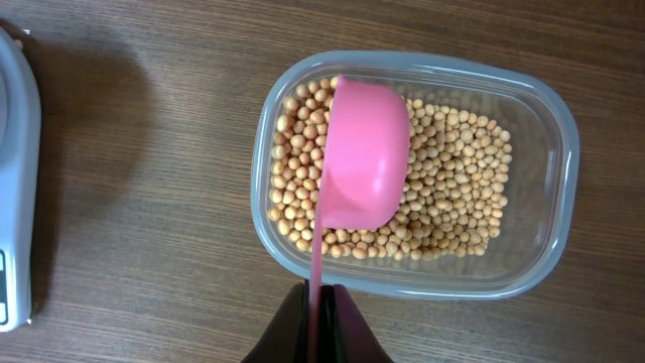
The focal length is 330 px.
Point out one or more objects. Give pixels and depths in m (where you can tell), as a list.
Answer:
- beans (455,202): 0.200 m
- clear tub (549,120)
- pink scoop (364,151): 0.135 m

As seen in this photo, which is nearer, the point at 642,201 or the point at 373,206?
the point at 373,206

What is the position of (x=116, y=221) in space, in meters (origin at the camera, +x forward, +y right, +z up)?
(0.233, -0.146, -0.029)

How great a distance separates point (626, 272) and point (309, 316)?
0.28 metres

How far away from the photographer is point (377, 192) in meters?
0.14

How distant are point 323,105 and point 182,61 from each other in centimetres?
12.8

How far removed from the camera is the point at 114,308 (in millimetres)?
236

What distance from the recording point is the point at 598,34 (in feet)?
0.76

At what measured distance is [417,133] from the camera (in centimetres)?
19.6

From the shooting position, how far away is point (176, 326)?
9.30 inches

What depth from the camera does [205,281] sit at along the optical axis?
0.772ft

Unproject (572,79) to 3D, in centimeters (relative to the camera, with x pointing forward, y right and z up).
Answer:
(23.2, 18.2, 7.3)

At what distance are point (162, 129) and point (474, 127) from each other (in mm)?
208

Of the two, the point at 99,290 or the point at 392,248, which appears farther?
the point at 99,290

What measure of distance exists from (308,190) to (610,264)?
237mm

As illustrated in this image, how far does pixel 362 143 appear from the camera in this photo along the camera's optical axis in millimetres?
136

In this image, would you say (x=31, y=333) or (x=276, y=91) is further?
(x=31, y=333)

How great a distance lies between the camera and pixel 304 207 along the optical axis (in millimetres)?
163
